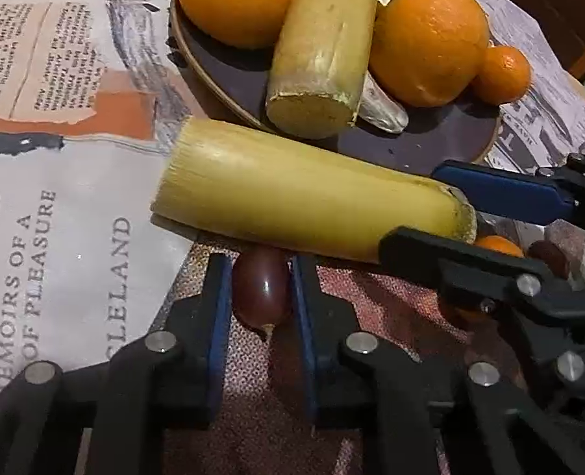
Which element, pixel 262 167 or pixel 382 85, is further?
pixel 382 85

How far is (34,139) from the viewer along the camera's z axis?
0.398ft

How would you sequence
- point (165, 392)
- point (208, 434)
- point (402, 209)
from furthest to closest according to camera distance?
1. point (402, 209)
2. point (208, 434)
3. point (165, 392)

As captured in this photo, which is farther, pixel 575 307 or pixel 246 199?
pixel 246 199

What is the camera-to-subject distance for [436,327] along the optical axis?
0.14 metres

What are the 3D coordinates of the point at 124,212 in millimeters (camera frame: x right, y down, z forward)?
(-55, -7, 123)

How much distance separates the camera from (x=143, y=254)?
0.12m

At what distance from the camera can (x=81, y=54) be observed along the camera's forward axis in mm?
146

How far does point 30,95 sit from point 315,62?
11.6cm

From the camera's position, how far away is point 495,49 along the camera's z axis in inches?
7.12

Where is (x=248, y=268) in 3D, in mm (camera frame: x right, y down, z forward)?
(-13, 9, 121)

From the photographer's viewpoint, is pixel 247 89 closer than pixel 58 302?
No

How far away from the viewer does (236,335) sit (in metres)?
0.12

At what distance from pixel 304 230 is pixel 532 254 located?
0.399ft

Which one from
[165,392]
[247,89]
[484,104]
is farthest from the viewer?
[484,104]

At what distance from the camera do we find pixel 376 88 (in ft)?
0.56

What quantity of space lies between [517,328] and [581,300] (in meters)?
0.02

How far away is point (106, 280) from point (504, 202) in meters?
0.14

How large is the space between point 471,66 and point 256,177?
0.12 metres

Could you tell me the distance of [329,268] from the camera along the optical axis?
5.55 inches

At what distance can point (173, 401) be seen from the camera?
0.232 ft

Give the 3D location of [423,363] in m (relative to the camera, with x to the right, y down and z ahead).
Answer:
(0.027, 0.027, 0.078)

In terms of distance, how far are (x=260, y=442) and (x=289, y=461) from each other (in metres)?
0.01
